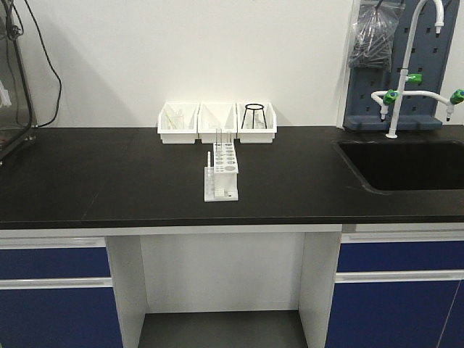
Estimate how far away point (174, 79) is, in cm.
153.0
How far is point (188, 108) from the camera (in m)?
1.573
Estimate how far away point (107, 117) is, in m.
1.607
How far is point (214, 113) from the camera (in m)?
1.581
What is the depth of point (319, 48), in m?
1.498
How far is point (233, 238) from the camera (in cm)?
143.9
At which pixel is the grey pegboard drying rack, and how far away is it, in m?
(430, 51), 1.456 m
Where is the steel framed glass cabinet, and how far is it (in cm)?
(13, 86), 150.0 cm
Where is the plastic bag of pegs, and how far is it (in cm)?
(375, 22), 144.5 cm
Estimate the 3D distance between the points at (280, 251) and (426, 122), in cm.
83.4
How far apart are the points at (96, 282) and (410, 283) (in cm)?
96.6
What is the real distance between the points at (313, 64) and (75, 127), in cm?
110.1
